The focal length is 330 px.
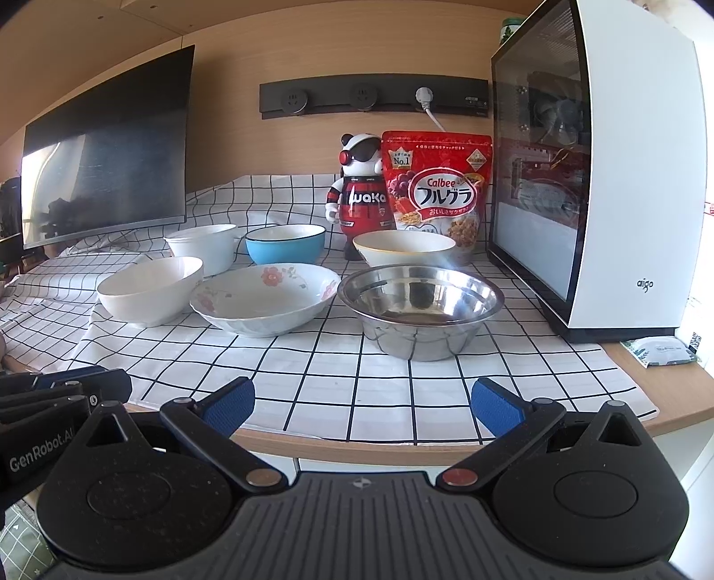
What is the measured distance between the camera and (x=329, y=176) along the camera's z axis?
68.9 cm

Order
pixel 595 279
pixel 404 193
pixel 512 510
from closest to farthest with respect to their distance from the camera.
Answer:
pixel 512 510, pixel 595 279, pixel 404 193

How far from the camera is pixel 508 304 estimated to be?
17.17 inches

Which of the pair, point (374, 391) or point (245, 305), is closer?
point (374, 391)

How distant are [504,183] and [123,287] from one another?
0.663 metres

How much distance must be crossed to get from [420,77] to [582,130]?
1.466 ft

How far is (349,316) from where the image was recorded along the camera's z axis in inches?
16.08

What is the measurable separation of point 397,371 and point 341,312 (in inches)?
5.46

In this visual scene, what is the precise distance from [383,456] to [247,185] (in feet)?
2.203

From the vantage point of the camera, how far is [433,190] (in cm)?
57.1

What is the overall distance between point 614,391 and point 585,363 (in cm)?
5.3

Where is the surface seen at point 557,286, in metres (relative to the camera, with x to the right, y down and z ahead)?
(0.233, -0.016, 0.347)

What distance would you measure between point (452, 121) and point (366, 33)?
0.915 ft

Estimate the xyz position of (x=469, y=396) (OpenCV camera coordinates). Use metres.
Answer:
(0.090, 0.082, 0.261)

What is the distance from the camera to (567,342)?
32.8 cm

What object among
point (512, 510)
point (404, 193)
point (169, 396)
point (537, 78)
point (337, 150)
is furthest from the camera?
point (337, 150)

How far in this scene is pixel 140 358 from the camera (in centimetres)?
30.6

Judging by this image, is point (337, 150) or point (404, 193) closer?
point (404, 193)

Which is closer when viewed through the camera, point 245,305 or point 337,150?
point 245,305

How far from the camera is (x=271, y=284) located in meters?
0.464

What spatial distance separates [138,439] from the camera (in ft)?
0.193

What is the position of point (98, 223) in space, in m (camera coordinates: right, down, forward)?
(-0.685, -0.197, 0.646)

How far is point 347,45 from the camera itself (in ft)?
1.870
